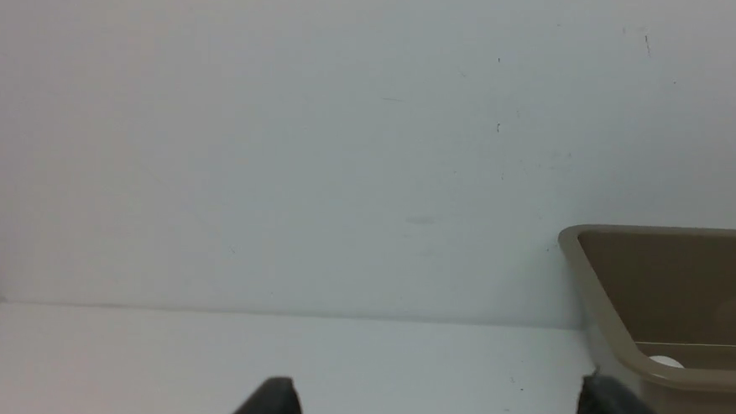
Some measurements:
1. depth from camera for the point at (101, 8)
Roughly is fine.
about 56 cm
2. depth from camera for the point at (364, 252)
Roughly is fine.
about 61 cm
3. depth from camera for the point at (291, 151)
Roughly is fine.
about 59 cm
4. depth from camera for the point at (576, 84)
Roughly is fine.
about 56 cm
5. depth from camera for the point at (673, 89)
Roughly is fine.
about 56 cm
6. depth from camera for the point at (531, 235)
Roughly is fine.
about 60 cm
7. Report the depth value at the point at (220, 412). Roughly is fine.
about 51 cm
